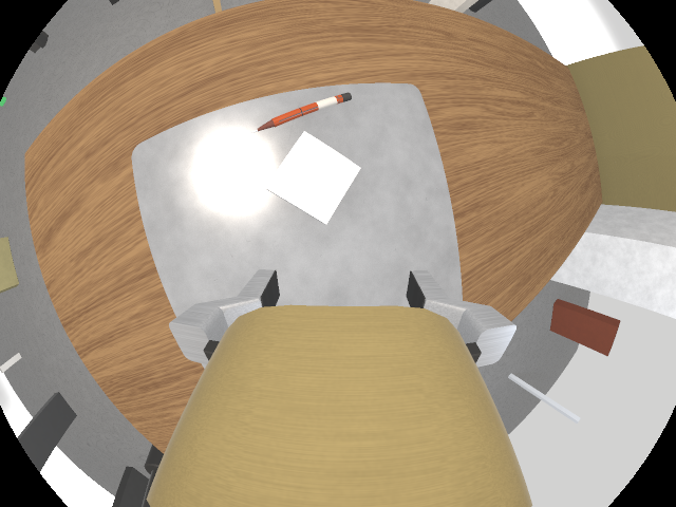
Tell me the end-effector-frame translation to the pen. Reply in plain English. To get to the pen: 0.036 m left, 0.104 m up and 0.128 m forward.
how much to nudge the hand left or right for point (298, 155)
Reply in plain English. 0.041 m left.
can u tell if point (278, 112) is left or right of gripper
Reply in plain English. Left, as far as I can tell.
In the approach direction, what's the distance between the fingertips and the tile? Reply in plain English. 0.114 m along the approach axis.
How far past the fingertips, in the pointing direction, is point (109, 228)? Reply in plain English. I'd say 0.052 m.
What planar nudge makes the fingers point straight at the tile? Reply in plain English. It needs 0.026 m left and 0.040 m up.
I'm aiming for point (109, 228): left or right from here? Reply in plain English. Left, I think.
Would moving the gripper 0.06 m in its pointing direction leave it still before point (278, 112)? True or false? True
